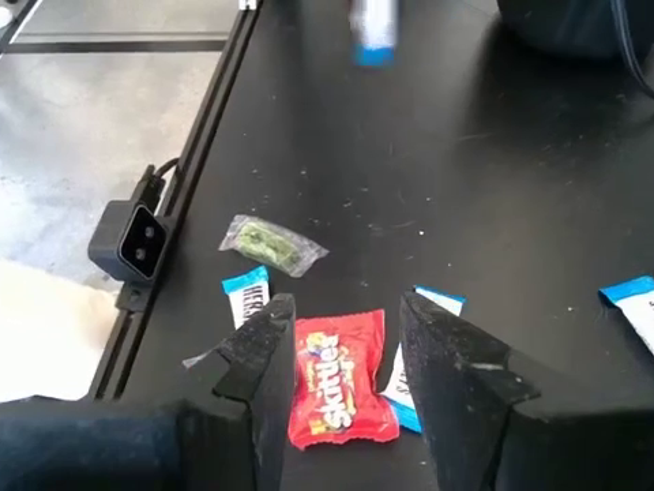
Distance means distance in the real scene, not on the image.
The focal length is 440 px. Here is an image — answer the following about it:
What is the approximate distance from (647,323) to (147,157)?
1.42 m

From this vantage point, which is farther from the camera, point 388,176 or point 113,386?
point 388,176

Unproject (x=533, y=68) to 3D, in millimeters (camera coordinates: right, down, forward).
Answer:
(176, -151, 384)

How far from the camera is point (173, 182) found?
1.194 ft

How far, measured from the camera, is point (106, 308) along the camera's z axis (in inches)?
12.89

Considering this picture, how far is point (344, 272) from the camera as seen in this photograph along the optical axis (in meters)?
0.31

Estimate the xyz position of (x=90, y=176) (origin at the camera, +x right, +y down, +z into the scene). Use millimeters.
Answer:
(-771, -224, 1398)

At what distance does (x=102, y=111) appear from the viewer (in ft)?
5.07

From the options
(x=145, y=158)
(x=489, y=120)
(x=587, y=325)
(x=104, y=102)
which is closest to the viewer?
(x=587, y=325)

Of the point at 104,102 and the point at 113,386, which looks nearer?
the point at 113,386

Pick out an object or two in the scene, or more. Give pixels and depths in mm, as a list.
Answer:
- red packet [339, 378]: 260 mm

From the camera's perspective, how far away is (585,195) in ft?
1.05

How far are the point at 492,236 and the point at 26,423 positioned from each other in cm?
31.0

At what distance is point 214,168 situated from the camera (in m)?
0.37

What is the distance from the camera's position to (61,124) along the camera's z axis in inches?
60.35

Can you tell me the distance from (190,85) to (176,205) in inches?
54.26

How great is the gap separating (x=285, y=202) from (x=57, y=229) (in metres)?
1.25

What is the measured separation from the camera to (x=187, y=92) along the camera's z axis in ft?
5.08
